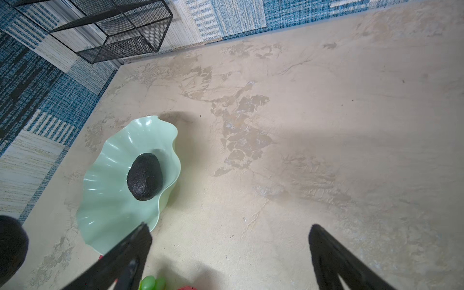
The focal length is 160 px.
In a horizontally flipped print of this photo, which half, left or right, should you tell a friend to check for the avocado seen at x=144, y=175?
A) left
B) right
B) right
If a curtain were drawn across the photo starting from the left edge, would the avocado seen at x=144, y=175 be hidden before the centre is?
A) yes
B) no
A) yes
